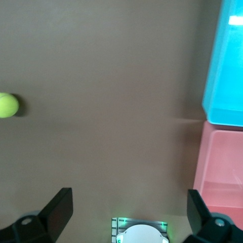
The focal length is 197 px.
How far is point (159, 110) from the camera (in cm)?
53.8
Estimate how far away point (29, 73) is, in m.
0.52
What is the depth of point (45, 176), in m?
0.62
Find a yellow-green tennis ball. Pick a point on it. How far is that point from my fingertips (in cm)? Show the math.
Where the fingertips would meet: pixel (131, 193), depth ~ 16.4 cm
Yellow-green tennis ball: pixel (2, 105), depth ~ 47.5 cm
Forward = object depth - fingertip depth = 47.5 - 16.4 = 31.1 cm
Right of the fingertips ~ -33.6 cm
Down from the fingertips ~ -10.2 cm
Total distance = sqrt(forward**2 + right**2 + down**2) = sqrt(31.1**2 + (-33.6)**2 + (-10.2)**2) = 46.9 cm
